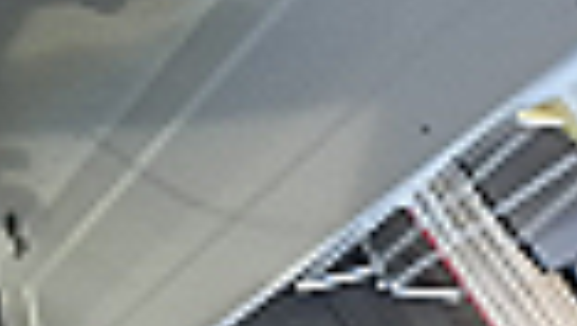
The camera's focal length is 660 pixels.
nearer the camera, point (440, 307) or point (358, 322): Point (358, 322)
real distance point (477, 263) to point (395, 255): 69 centimetres
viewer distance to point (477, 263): 319 centimetres
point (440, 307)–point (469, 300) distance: 28 centimetres
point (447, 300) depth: 272 centimetres
